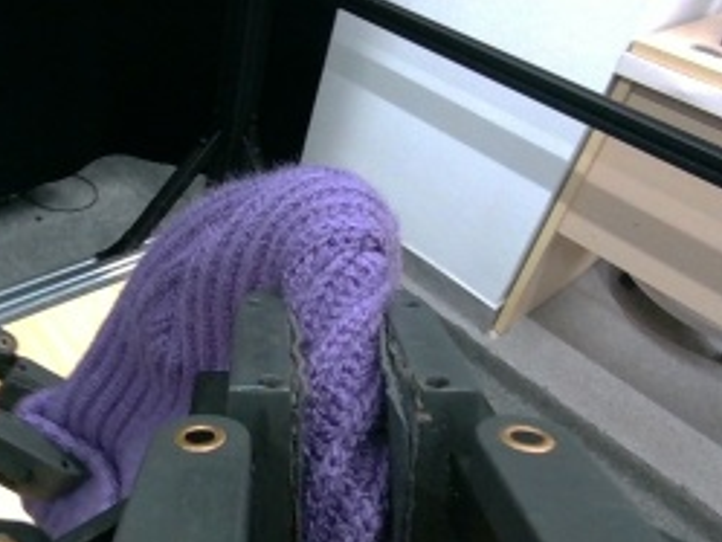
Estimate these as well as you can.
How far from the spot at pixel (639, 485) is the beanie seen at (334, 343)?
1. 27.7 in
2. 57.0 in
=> 2. 57.0 in
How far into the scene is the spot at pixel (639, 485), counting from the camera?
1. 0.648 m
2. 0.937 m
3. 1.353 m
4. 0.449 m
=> 3. 1.353 m
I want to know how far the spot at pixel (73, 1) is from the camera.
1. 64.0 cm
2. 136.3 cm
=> 2. 136.3 cm
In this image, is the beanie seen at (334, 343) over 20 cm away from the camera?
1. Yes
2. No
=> 2. No
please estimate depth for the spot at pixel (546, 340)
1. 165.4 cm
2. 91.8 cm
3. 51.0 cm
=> 1. 165.4 cm
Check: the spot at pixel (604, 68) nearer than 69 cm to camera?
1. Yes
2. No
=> 2. No
